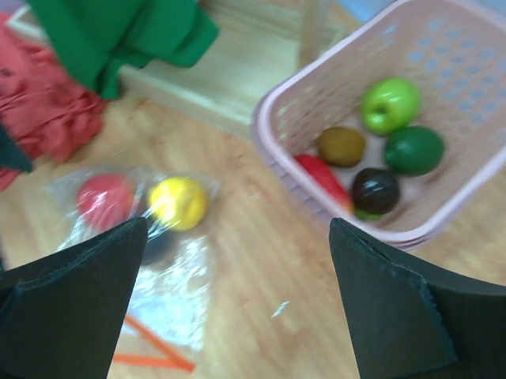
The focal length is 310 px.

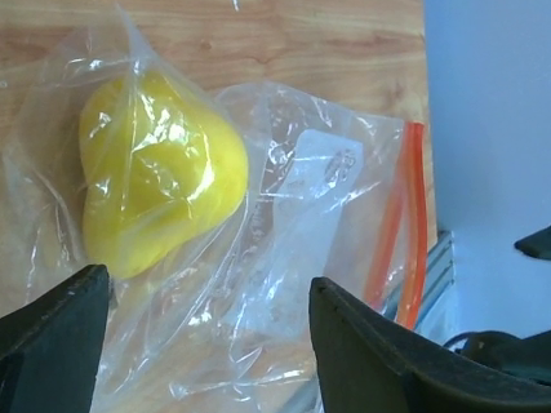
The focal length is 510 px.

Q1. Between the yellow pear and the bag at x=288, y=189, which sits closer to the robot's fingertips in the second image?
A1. the yellow pear

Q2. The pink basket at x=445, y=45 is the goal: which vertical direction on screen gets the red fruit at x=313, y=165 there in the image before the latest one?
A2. up

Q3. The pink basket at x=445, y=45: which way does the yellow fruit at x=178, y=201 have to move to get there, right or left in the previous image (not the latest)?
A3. right

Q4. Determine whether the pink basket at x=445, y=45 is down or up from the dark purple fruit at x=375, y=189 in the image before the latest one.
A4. up

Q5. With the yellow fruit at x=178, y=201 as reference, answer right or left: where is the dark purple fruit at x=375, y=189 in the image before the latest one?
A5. right

